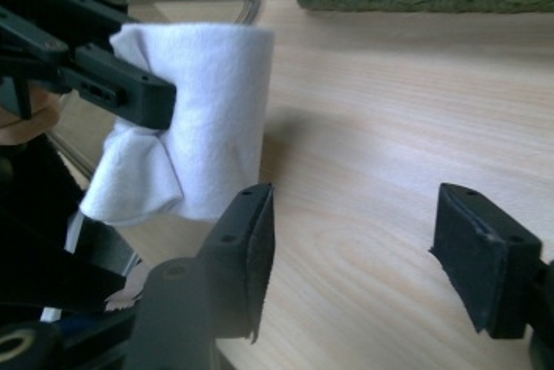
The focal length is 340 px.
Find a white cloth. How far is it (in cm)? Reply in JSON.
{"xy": [175, 170], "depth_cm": 15.2}
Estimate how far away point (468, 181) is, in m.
0.132
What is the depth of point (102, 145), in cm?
31.3
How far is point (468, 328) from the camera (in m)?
0.114
